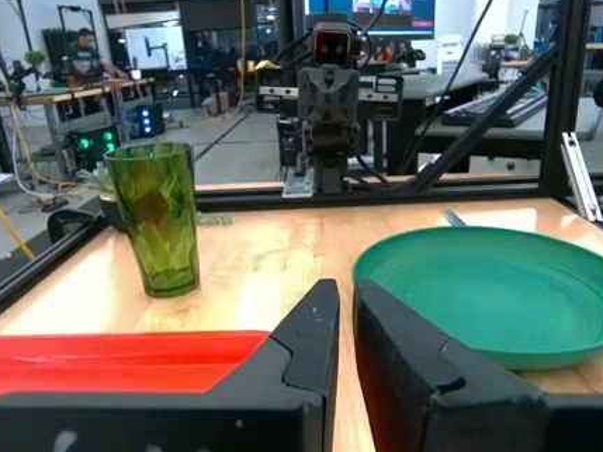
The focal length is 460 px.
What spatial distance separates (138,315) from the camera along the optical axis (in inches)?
18.63

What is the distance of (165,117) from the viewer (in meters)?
5.829

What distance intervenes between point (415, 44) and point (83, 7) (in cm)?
519.0

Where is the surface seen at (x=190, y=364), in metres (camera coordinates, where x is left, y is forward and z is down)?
(0.094, 0.385, 0.117)

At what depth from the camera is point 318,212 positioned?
2.440 feet

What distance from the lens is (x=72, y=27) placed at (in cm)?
514.7

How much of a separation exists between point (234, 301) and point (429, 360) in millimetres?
434

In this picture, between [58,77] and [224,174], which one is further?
[58,77]

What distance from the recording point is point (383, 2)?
48.03 inches

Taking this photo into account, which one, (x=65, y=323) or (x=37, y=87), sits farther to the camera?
(x=37, y=87)

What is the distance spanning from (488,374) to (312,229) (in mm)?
608

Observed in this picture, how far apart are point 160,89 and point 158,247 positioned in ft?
18.843

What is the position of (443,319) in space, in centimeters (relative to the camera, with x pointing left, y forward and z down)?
(-13.1, 41.9, 8.7)

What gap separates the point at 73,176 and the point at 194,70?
2.195 metres

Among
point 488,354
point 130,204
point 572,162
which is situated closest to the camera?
point 488,354

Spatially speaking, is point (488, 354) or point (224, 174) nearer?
point (488, 354)

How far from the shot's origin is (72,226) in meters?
0.697

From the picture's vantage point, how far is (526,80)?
69.4 centimetres

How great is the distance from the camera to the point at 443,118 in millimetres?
1041

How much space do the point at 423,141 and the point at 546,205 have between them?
1.264 ft

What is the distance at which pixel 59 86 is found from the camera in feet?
15.992

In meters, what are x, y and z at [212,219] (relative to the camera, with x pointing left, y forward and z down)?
(0.141, 0.728, -0.010)

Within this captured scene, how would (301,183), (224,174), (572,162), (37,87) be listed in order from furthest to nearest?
(37,87) > (224,174) > (301,183) > (572,162)
